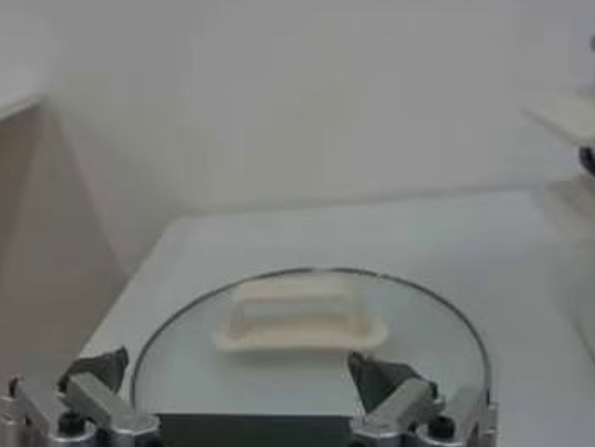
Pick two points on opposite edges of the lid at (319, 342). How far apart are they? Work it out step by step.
Actual size ~ 28.2 cm
Opposite edges: (149, 342), (481, 342)
Size in pixels = 481 - 149 = 332 px
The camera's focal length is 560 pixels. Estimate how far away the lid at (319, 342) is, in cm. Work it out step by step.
Depth = focal length * actual size / size in pixels = 560 * 28.2 / 332 = 47.6 cm
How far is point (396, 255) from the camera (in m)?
0.586
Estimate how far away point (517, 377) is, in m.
0.395
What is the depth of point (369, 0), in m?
0.644
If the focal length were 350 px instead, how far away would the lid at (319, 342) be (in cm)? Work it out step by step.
Depth = focal length * actual size / size in pixels = 350 * 28.2 / 332 = 29.7 cm
